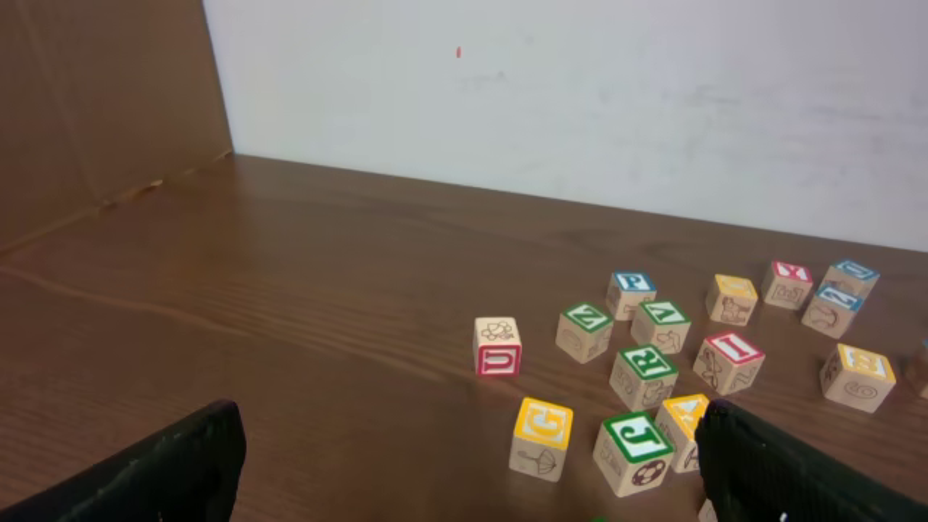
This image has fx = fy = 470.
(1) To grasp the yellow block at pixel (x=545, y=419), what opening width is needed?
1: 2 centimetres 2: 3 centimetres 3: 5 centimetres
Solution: 2
